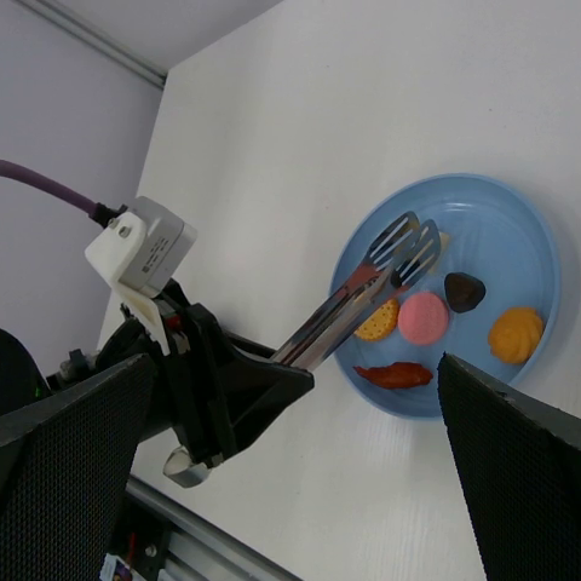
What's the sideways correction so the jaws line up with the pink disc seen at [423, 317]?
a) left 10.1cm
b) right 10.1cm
b

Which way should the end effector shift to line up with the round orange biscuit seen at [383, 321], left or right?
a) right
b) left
a

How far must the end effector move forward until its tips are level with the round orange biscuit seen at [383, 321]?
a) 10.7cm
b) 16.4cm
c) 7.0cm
b

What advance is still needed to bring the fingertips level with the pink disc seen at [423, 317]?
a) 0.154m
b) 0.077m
a

